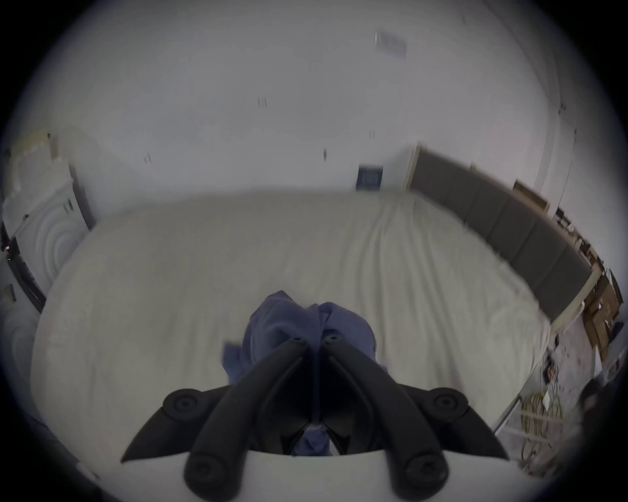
Question: How far does the camera sit from the spot at (x=198, y=357) (cm)? Number only.
Answer: 25.9

Question: How far does the camera sit from the spot at (x=231, y=171) (cm)? Number only.
Answer: 86.1

Question: How far does the camera sit from the spot at (x=192, y=171) (cm)? Number only.
Answer: 78.9

